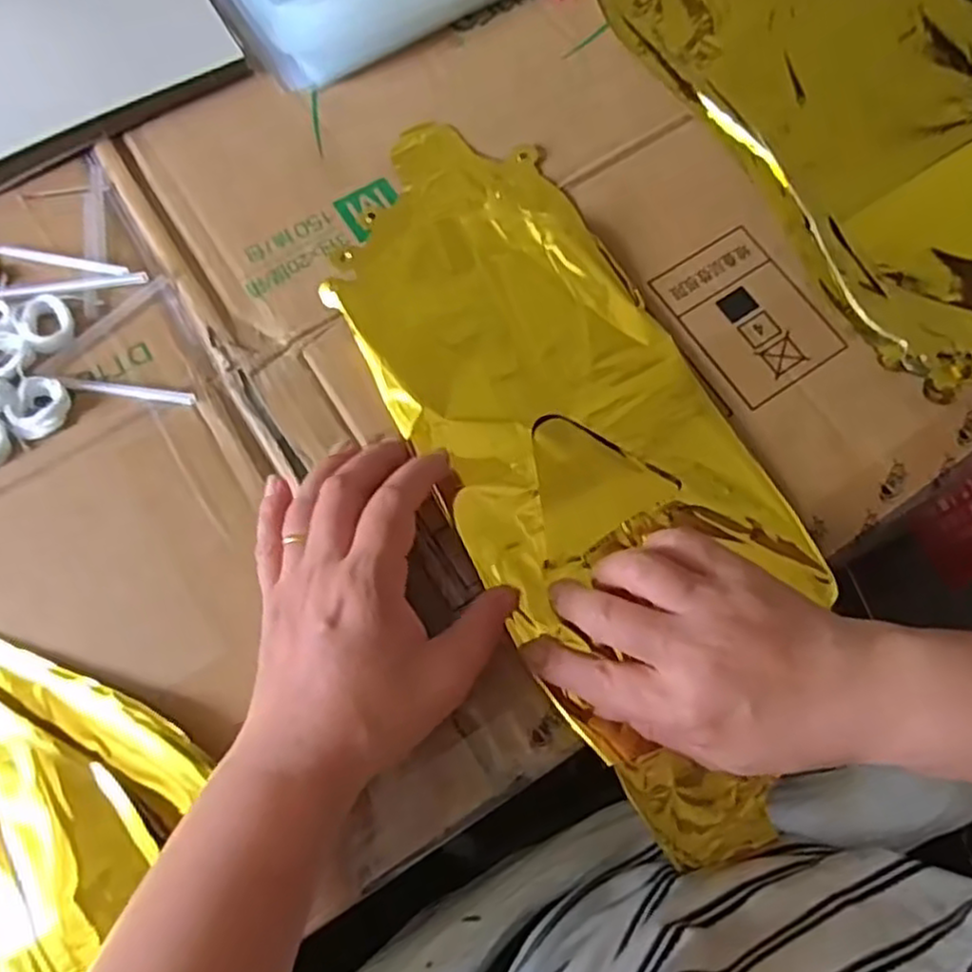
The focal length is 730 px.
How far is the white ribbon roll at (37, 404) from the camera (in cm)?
36.3
